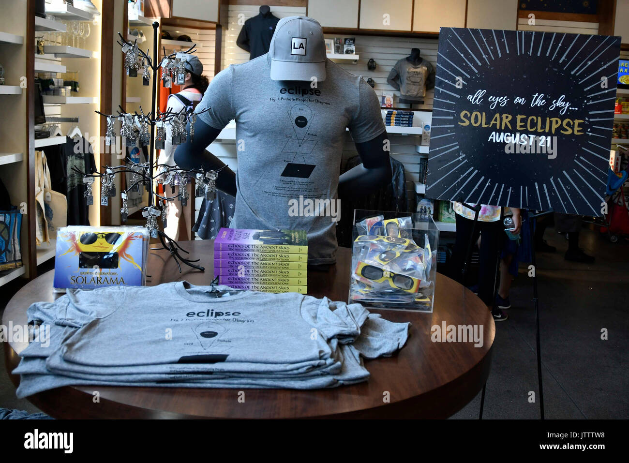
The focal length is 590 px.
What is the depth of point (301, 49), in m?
1.753
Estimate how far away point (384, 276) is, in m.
1.456
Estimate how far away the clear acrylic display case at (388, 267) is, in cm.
146.9
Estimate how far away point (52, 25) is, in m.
4.008
